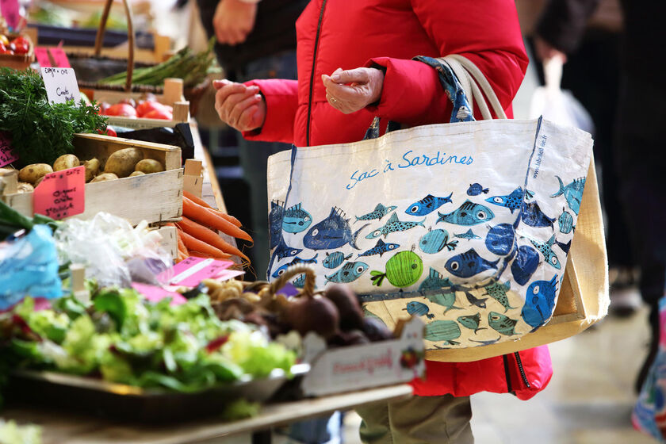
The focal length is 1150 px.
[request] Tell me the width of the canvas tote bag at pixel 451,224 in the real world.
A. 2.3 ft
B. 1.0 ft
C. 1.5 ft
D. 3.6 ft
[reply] C
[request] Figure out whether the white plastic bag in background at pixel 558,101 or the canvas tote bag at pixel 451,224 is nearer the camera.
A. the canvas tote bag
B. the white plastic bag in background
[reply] A
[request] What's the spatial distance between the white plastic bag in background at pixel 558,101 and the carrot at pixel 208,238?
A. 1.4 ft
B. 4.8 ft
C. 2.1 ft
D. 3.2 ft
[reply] B
